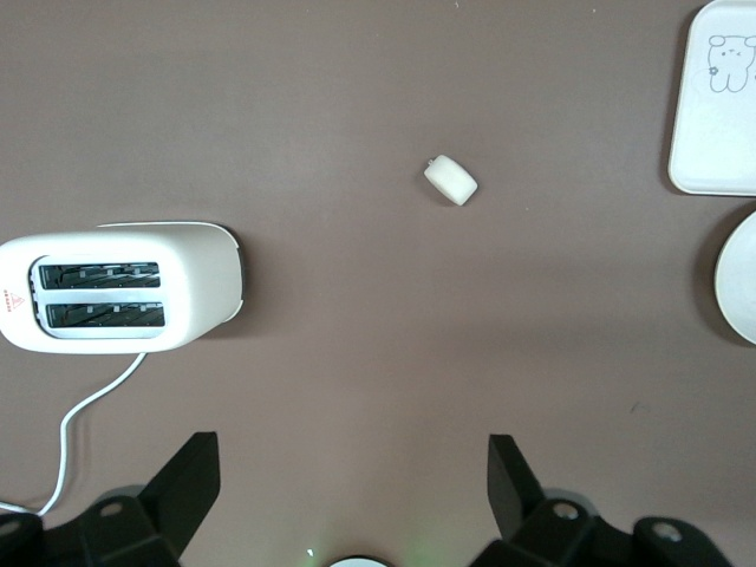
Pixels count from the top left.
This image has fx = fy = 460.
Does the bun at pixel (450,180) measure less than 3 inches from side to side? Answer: yes
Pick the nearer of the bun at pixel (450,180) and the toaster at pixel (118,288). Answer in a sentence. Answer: Comparing the bun at pixel (450,180) and the toaster at pixel (118,288), the smaller distance from the camera belongs to the toaster.
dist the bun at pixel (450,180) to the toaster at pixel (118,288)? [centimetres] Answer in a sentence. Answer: The straight-line distance between the bun at pixel (450,180) and the toaster at pixel (118,288) is 39.1 centimetres.
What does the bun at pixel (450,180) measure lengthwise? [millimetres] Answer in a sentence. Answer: Lengthwise, the bun at pixel (450,180) comes in at around 69 millimetres.
